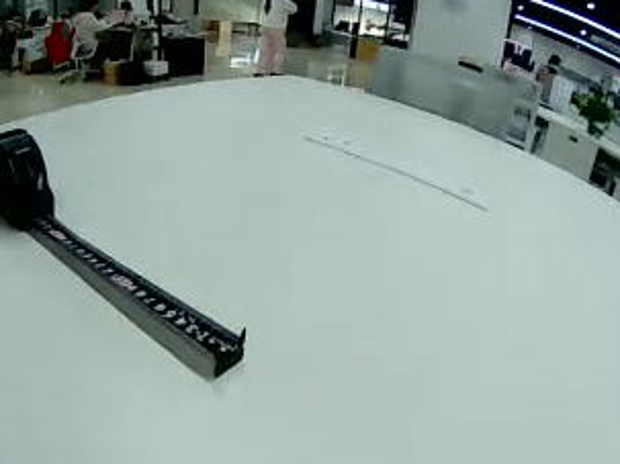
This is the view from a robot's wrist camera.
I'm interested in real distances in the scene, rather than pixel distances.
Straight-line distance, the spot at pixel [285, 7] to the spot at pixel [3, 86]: three hundred ninety centimetres.
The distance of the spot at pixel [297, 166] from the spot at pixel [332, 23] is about six hundred forty-two centimetres.
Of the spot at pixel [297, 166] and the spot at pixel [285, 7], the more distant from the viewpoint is the spot at pixel [285, 7].
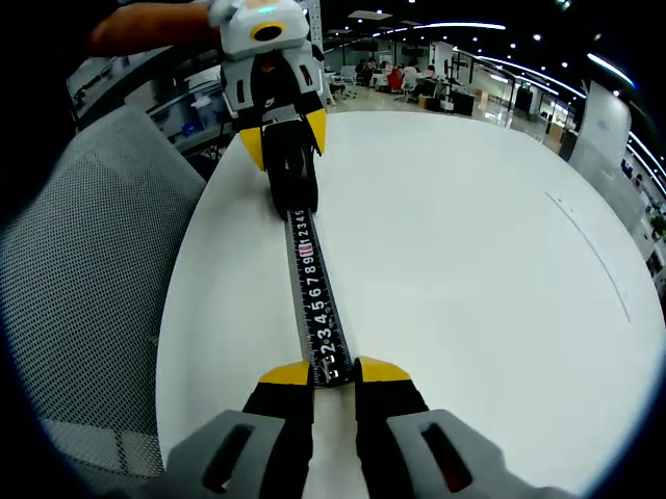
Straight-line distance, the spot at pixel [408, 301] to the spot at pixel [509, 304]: ten centimetres.
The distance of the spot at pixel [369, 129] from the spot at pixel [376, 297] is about thirty-eight centimetres.
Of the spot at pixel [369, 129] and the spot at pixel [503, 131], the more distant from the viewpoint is the spot at pixel [503, 131].
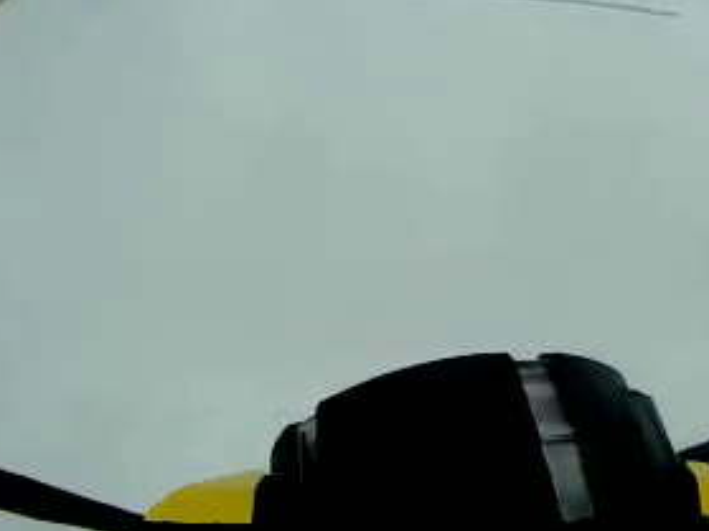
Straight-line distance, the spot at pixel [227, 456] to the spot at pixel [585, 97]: thirty centimetres.
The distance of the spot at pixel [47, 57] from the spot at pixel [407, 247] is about thirty-four centimetres.
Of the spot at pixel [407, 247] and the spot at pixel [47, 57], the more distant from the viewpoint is the spot at pixel [47, 57].
